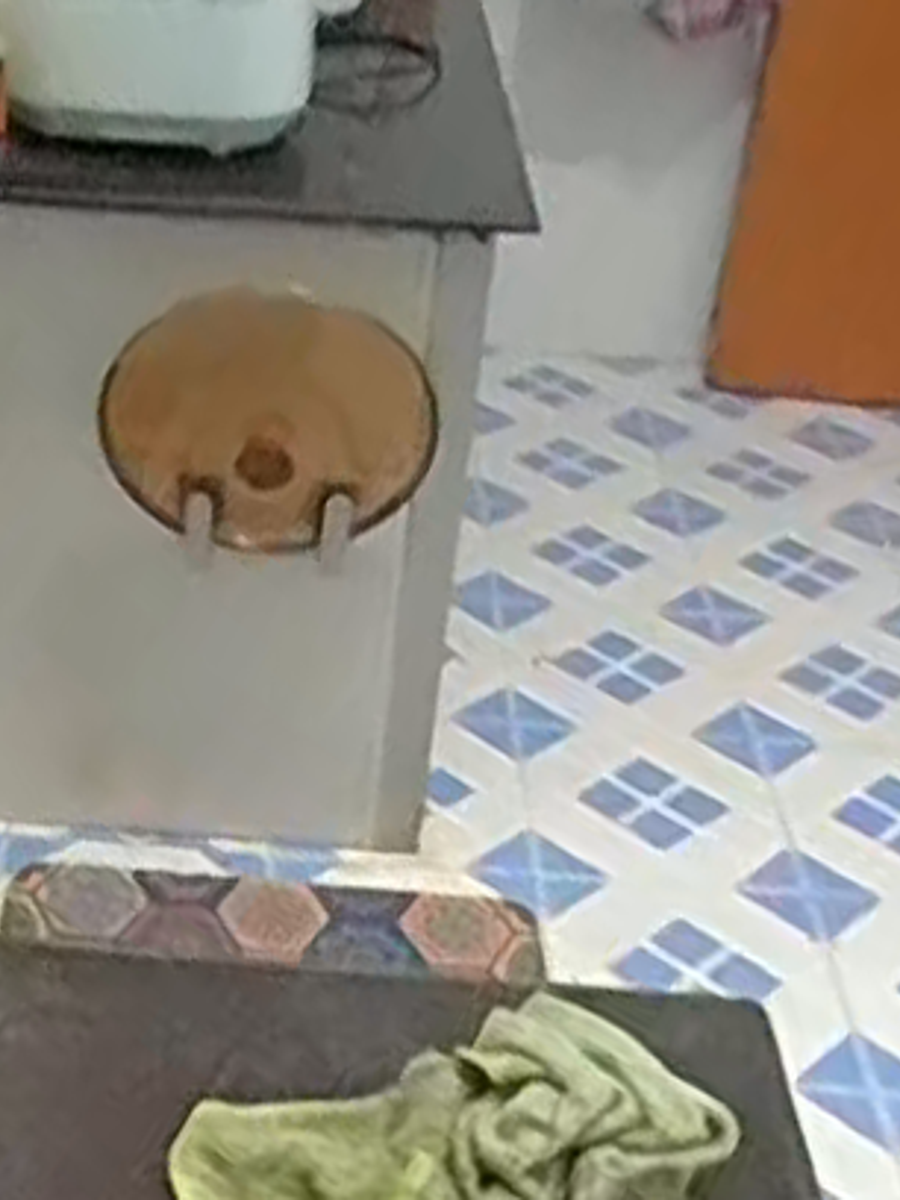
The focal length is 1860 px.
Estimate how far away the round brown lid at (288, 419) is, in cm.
185.9
